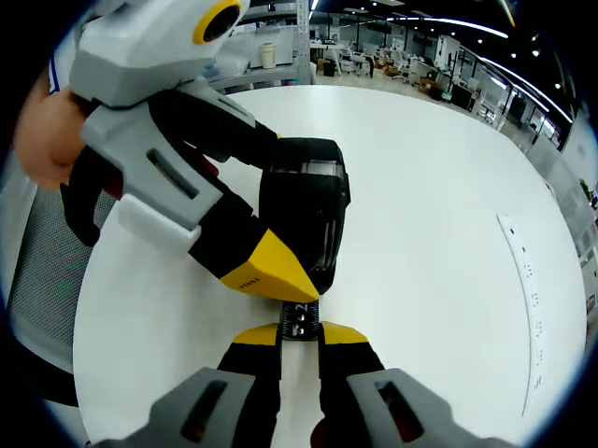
the point at (281, 273) or the point at (467, 268) nearer to camera
Should be the point at (281, 273).
Judging by depth only, is the point at (139, 241) nearer to the viewer than the point at (449, 166)? Reply YES or NO.
YES
Checking: how far is the point at (434, 214) from the point at (417, 137)?
Looks like 6.9 in.
Please report the distance between the lens and the point at (434, 214).
Estimated at 7.0 in.
Which has more distance from the camera: the point at (163, 353) or the point at (417, 137)?
The farther one is the point at (417, 137).
